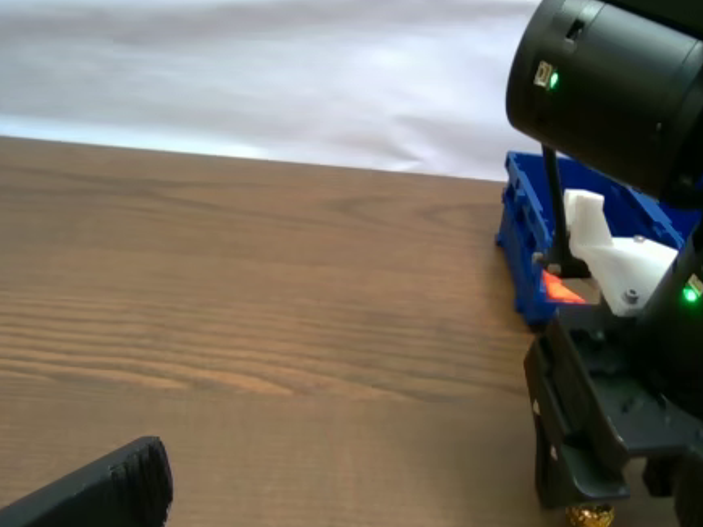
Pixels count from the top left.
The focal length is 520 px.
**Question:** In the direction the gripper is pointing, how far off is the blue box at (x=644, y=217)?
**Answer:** Around 32.9 cm forward.

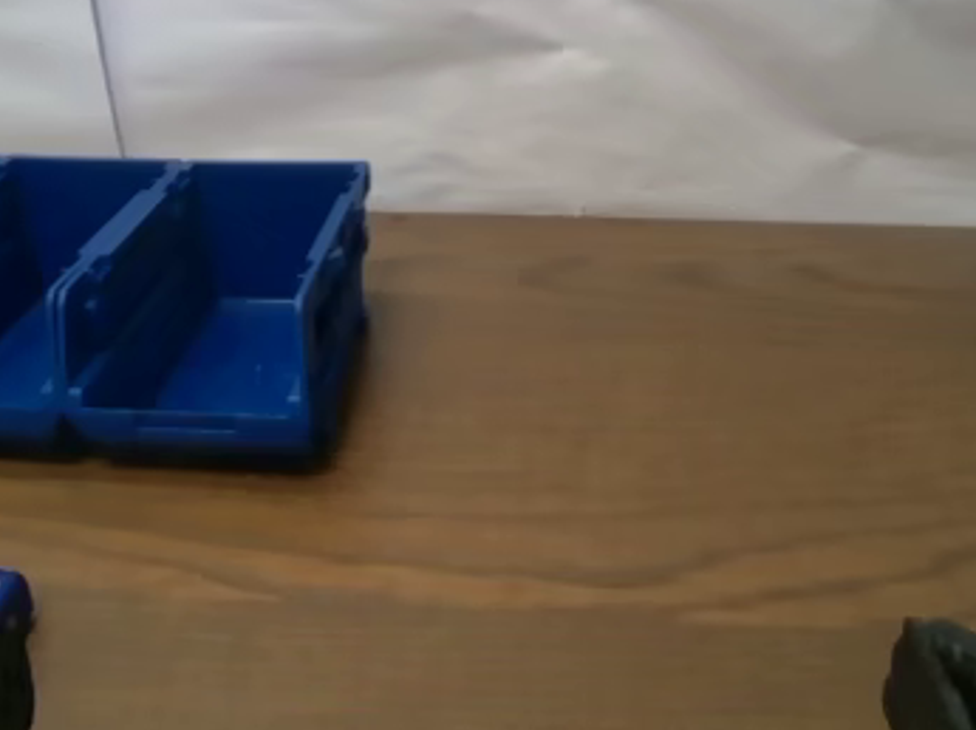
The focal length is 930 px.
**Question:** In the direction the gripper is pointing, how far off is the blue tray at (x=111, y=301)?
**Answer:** Around 23.7 cm forward.

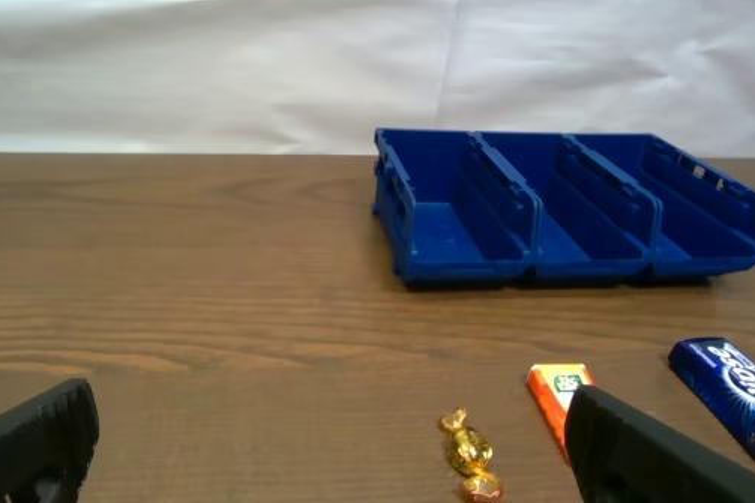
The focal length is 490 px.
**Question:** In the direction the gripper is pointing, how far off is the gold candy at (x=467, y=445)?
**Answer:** Around 12.4 cm forward.

